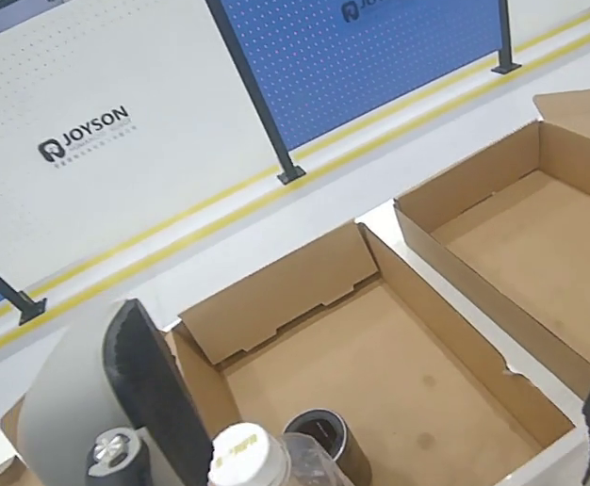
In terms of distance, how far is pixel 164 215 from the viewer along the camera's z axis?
253.0cm

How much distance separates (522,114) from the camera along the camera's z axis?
222.1 centimetres

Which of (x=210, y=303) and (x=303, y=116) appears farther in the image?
(x=303, y=116)

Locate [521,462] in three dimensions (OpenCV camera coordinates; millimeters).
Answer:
(166, 162, 295)

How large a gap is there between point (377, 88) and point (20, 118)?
168.6 cm

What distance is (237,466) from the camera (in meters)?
0.186

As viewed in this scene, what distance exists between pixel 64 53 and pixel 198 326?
2022 mm

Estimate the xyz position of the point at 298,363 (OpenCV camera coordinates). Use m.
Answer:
(0.002, 0.120, 0.450)

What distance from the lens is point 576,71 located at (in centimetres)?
233.1

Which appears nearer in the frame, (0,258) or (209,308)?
(209,308)

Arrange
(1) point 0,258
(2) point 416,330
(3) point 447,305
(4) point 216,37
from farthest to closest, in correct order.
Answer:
(1) point 0,258 > (4) point 216,37 > (2) point 416,330 > (3) point 447,305

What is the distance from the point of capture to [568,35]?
2674 millimetres

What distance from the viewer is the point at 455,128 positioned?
2.351 metres

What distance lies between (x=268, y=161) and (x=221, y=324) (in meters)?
2.168

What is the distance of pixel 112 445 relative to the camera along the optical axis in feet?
0.295

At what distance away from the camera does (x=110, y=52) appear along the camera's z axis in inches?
84.42

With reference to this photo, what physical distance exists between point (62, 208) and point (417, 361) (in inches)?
91.02
